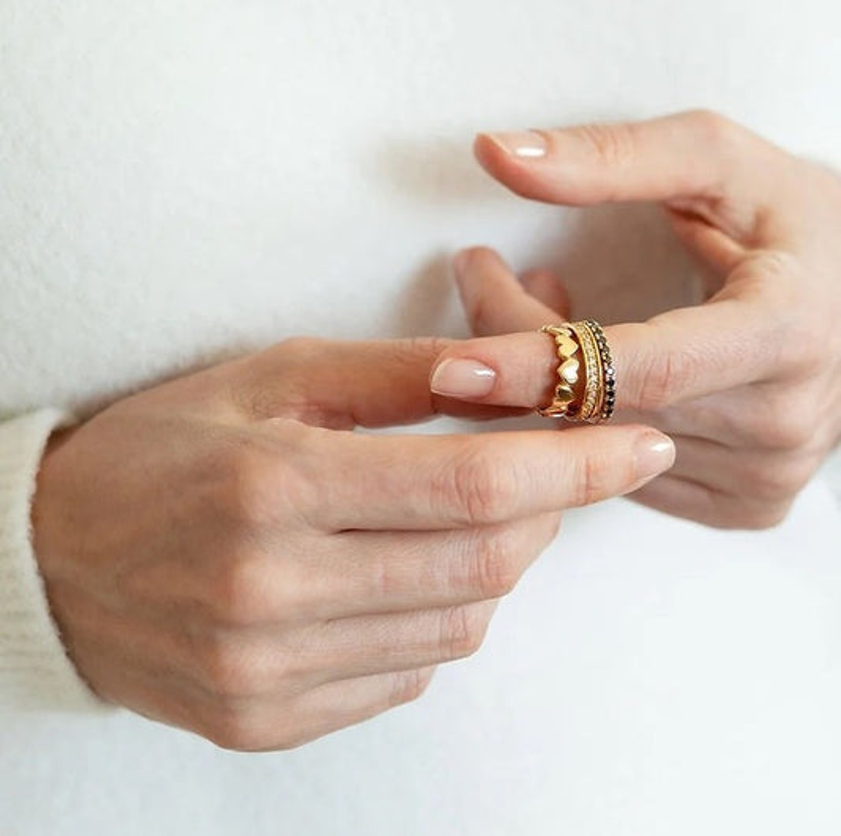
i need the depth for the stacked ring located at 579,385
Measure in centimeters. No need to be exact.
~30 cm.
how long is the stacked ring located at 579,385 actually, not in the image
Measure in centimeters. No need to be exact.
~2 cm.
